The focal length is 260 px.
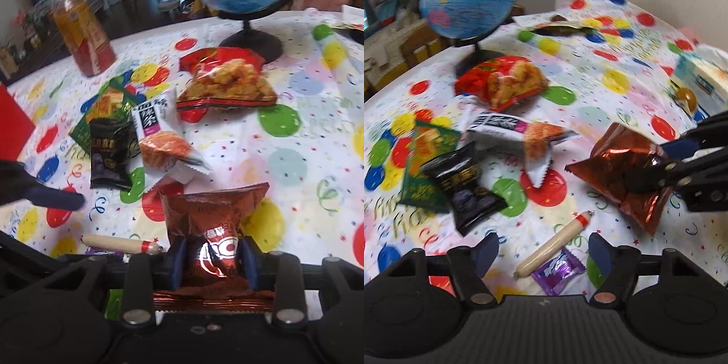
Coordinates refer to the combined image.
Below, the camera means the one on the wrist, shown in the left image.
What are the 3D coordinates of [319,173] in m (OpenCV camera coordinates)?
(0.116, -0.008, 0.199)

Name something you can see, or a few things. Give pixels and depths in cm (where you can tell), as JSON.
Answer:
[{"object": "black stand", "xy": [255, 46]}, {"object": "shiny brown snack bag", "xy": [217, 219], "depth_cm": 13.8}, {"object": "orange drink bottle", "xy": [82, 32], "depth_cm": 36.1}]

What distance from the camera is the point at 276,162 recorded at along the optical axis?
21.7cm

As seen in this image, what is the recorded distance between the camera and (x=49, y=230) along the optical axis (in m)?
0.259

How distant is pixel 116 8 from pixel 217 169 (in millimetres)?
4407

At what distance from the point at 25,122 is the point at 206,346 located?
446 millimetres

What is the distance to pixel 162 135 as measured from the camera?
204mm

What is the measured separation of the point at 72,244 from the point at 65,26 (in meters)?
0.347

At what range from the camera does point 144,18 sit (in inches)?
103.92

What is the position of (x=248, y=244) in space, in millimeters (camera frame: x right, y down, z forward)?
(30, 29, 115)

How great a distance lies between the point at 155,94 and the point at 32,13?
344.5cm

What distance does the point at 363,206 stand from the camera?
0.171 meters

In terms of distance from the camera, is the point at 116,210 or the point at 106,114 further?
the point at 106,114

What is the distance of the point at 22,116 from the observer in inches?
14.42

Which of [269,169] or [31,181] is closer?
[31,181]

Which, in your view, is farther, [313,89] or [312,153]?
[313,89]

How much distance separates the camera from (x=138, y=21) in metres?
2.624

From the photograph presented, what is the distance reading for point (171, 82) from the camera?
337 millimetres
